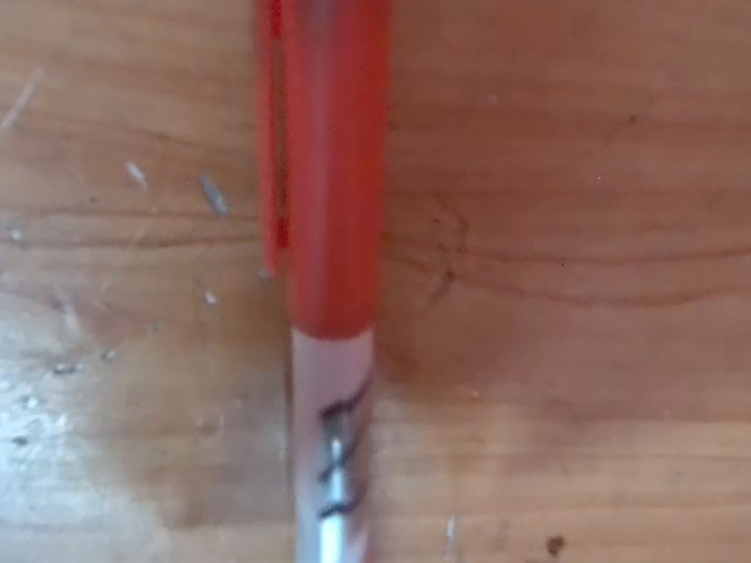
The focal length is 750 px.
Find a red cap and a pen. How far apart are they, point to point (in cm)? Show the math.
Red cap: at (328, 168), depth ≈ 8.5 cm
Pen: at (321, 47), depth ≈ 8.1 cm
Difference across the image ≈ 1.2 cm
Depth difference = 8.5 − 8.1 = 0.4 cm
Total distance = √(difference across the image² + depth difference²) = √(1.2² + 0.4²) = 1.3 cm
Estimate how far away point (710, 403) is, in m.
0.11
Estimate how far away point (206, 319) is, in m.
0.10
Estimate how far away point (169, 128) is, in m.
0.09
